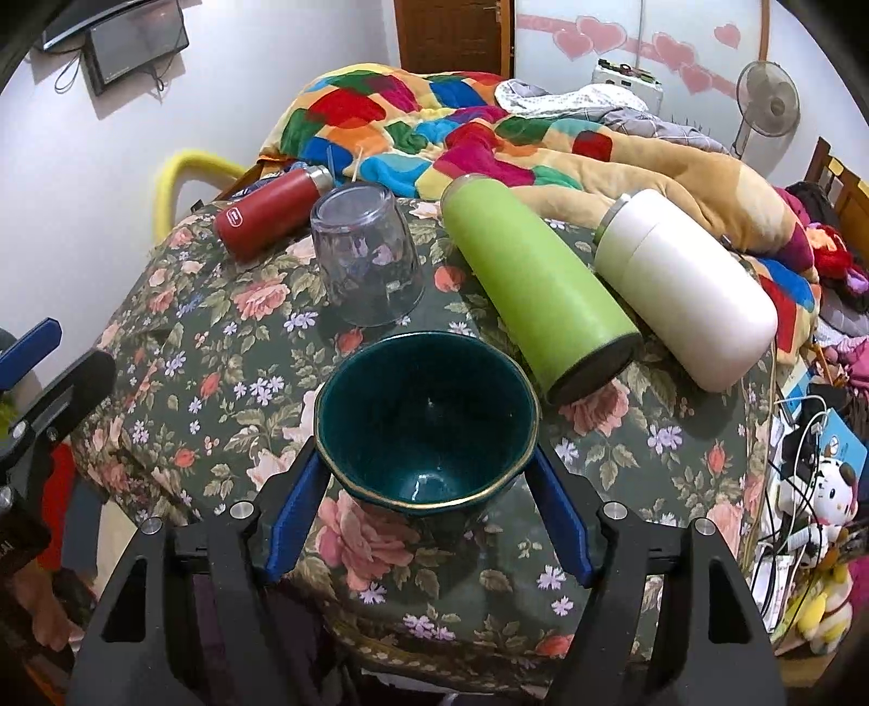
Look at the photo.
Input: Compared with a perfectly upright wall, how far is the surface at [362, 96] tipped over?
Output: 61 degrees
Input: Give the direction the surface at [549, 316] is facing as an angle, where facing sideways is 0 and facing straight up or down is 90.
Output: 49 degrees
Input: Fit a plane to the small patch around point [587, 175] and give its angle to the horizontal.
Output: 23 degrees
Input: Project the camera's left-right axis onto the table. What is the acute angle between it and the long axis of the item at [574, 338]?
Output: 70 degrees
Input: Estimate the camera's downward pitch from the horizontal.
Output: 58 degrees
